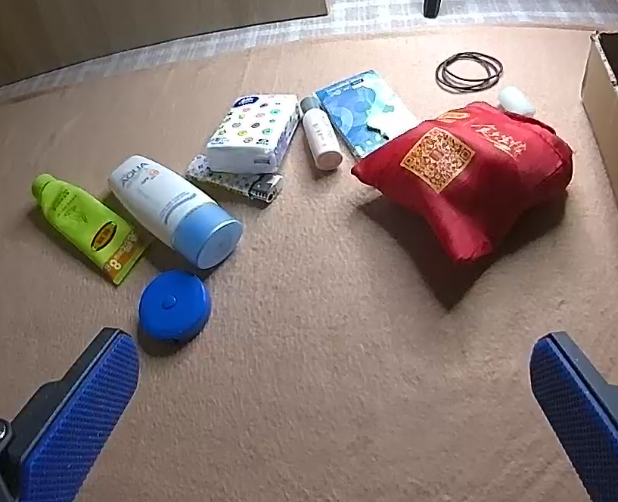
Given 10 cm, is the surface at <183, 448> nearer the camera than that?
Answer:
no
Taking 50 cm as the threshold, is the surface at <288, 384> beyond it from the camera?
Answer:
no
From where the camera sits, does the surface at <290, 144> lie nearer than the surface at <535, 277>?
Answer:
no
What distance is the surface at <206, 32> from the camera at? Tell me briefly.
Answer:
Around 49.7 cm.
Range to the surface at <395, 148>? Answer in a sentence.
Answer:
The depth is 29.1 cm.
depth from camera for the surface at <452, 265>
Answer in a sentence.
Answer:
The surface at <452, 265> sits about 27.9 cm away.
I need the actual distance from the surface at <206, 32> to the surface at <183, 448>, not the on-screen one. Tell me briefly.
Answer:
Roughly 44.6 cm.
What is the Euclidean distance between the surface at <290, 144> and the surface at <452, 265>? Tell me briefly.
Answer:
Best guess: 16.4 cm.
